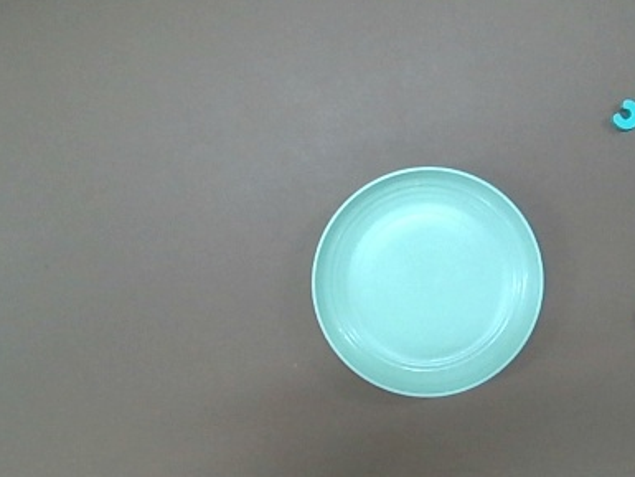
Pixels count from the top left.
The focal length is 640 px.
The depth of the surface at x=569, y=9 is 0.542 meters.
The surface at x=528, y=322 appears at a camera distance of 0.531 meters.
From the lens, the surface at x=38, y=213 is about 0.595 meters away.
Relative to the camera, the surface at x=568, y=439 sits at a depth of 0.553 meters.
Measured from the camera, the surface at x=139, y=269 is 0.587 meters away.
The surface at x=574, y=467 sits 0.553 meters from the camera.
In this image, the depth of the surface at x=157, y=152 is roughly 0.582 meters.
